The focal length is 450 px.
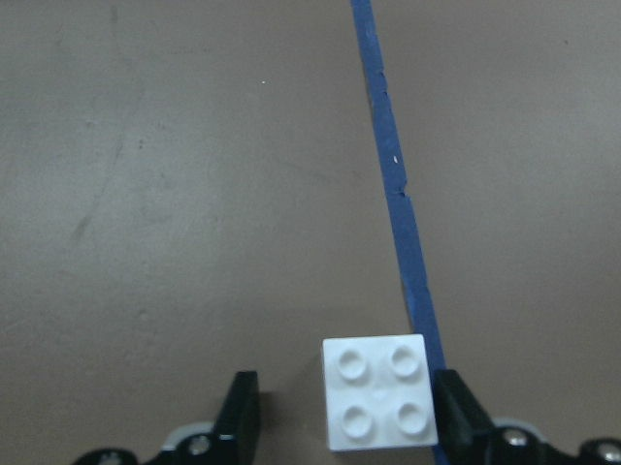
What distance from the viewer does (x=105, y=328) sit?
0.16m

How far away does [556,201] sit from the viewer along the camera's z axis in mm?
183

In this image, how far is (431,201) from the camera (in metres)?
0.18

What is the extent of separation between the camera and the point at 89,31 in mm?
212

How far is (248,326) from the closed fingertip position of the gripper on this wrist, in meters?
0.04

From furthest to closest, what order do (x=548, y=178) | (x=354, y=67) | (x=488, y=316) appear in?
(x=354, y=67) > (x=548, y=178) > (x=488, y=316)

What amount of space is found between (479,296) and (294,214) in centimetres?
7.7

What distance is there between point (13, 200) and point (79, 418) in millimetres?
90

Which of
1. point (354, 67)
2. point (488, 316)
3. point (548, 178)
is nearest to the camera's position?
point (488, 316)

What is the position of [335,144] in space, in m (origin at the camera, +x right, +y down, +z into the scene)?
(0.010, -0.037, 0.191)

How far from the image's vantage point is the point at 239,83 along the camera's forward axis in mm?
202

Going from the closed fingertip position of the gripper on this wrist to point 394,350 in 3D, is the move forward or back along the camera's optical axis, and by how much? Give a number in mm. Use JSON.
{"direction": "back", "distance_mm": 23}

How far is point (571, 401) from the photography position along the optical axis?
0.15 metres

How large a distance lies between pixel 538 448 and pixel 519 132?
13.6 cm

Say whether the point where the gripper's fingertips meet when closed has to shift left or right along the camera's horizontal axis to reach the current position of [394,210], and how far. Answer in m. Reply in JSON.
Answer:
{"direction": "right", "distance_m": 0.021}

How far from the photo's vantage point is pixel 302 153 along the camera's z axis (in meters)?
0.19

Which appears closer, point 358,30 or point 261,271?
point 261,271

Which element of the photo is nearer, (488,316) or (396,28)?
(488,316)

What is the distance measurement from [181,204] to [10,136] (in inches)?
3.23

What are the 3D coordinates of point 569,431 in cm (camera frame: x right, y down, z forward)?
(8.6, 6.7, 15.0)

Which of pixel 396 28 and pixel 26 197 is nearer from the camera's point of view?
pixel 26 197

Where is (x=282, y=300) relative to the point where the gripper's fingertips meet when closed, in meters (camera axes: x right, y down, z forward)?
(-0.023, -0.033, 0.005)

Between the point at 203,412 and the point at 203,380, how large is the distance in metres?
0.01

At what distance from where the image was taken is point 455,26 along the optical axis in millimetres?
218

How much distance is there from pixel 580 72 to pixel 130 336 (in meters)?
0.23

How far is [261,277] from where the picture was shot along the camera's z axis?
168 millimetres

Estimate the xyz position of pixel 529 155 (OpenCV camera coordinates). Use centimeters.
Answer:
(9.2, -3.3, 19.1)
